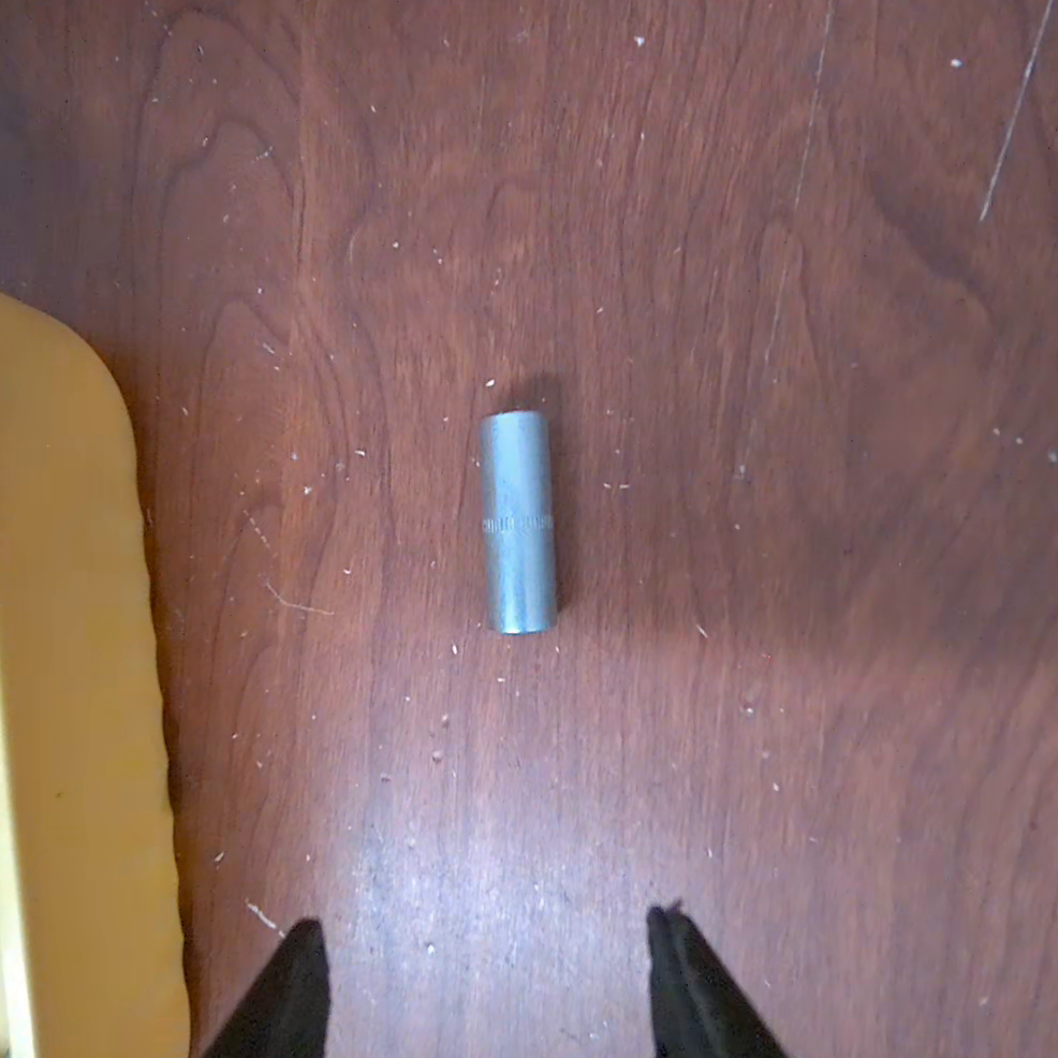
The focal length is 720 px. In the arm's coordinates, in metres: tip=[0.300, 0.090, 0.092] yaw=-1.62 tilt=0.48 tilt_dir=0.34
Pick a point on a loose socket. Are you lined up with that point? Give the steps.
Loose socket: at (519, 522)
Where the gripper would land: (577, 770)
Error right in the picture ≈ -0.012 m
Error up in the picture ≈ 0.056 m
Picture right, in the arm's axes = (cos(yaw), sin(yaw)) = (cos(-1.62), sin(-1.62)) = (-0.049, -0.999)
Picture up, in the arm's axes = (-sin(yaw), cos(yaw)) = (0.999, -0.049)
Move = error right × picture right + error up × picture up = -0.012 × (-0.049, -0.999) + 0.056 × (0.999, -0.049) = (0.057, 0.009) m
Goal = tip + move = (0.300, 0.090) + (0.057, 0.009) = (0.357, 0.099) m
Length of the move = √(0.057² + 0.009²) = 0.058 m
Lined up (within 0.02 m)? 0.058 ≥ 0.02, so no
